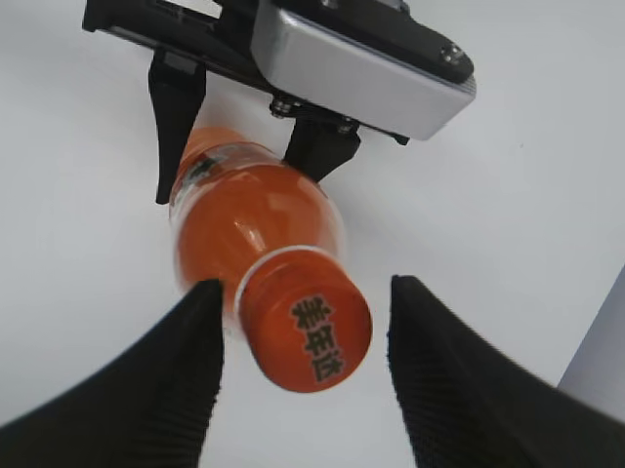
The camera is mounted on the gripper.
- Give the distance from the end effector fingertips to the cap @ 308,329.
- 10 millimetres
